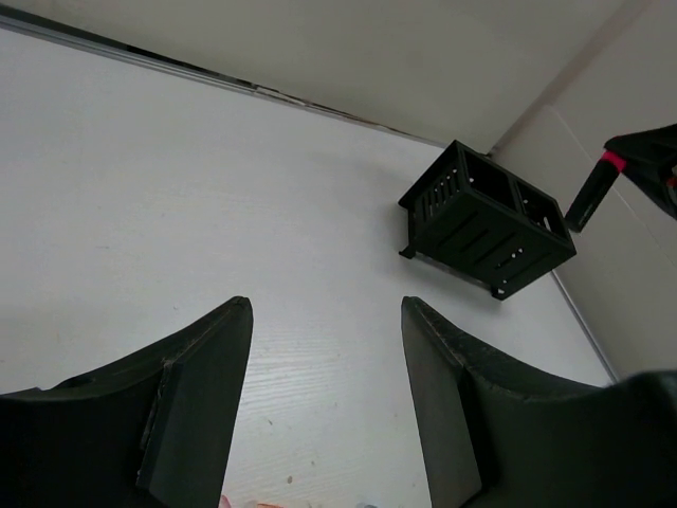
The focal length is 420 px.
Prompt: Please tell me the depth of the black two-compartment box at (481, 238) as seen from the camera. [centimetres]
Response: 51.7 cm

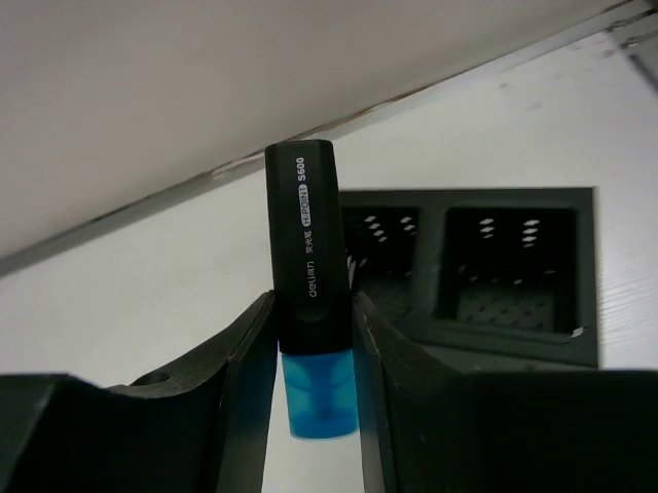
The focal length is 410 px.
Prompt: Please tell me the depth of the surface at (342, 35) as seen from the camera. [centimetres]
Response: 43.1 cm

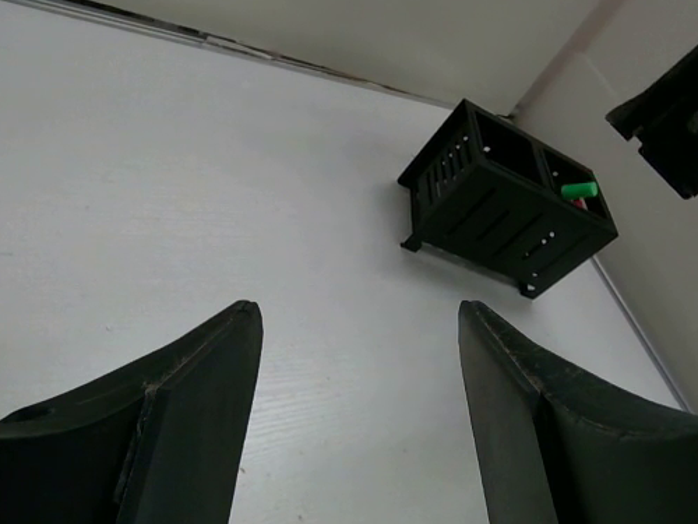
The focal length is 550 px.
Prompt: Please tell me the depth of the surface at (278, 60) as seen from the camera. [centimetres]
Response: 67.2 cm

